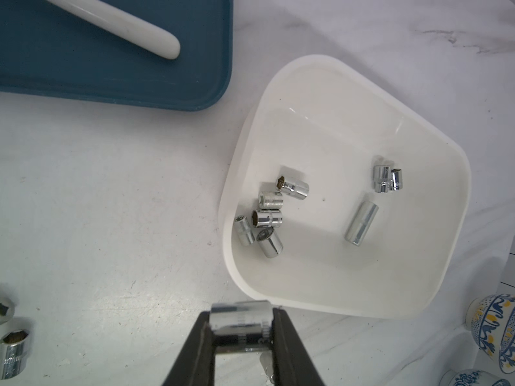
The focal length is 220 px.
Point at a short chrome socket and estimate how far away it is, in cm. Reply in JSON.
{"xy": [239, 318], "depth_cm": 8.0}
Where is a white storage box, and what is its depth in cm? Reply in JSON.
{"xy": [252, 134], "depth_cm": 13.5}
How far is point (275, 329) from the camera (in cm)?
8.1
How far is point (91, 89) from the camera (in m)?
0.154
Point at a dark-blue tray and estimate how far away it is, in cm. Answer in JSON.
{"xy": [85, 67], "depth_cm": 15.1}
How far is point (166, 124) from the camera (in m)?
0.175
